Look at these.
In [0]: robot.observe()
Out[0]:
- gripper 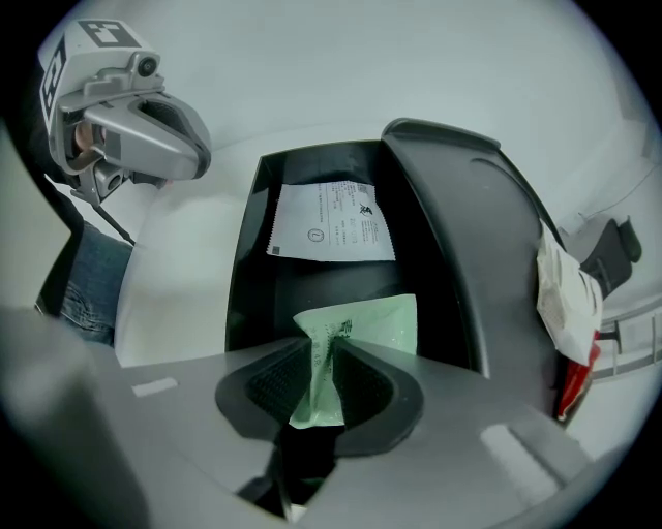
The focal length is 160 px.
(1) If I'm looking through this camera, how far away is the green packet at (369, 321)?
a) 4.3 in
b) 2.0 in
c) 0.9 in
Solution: a
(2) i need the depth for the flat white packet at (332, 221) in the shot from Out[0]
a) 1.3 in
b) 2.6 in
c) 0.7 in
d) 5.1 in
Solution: d
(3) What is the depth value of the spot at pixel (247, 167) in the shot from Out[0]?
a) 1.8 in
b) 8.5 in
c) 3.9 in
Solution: b
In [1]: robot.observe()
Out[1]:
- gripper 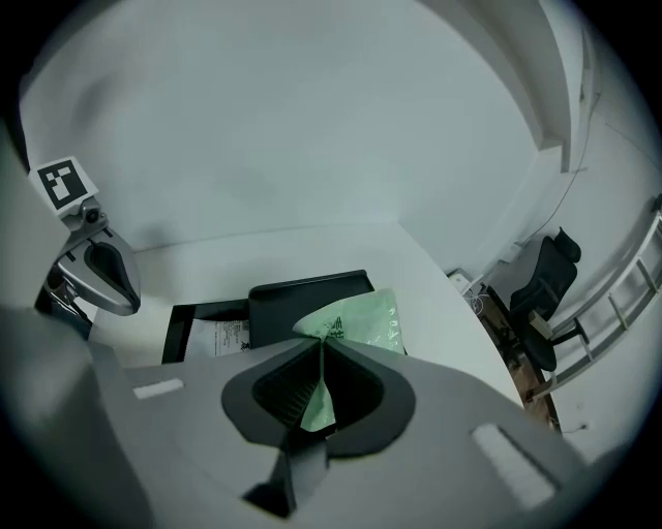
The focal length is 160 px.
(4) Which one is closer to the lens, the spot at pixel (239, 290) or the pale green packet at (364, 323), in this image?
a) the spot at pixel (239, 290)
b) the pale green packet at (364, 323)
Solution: b
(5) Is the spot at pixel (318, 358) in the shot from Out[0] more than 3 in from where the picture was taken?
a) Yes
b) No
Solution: a
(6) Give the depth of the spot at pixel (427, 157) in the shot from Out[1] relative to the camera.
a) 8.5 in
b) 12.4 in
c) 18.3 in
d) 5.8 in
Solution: b
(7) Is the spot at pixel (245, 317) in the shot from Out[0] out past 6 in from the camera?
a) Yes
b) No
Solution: b
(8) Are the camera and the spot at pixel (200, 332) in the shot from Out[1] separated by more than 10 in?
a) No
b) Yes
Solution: a
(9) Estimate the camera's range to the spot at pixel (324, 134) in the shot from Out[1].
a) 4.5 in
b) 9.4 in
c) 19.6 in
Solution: b
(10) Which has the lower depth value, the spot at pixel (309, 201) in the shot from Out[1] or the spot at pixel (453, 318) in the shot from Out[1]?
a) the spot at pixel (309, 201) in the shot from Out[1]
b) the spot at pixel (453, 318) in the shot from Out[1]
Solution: b
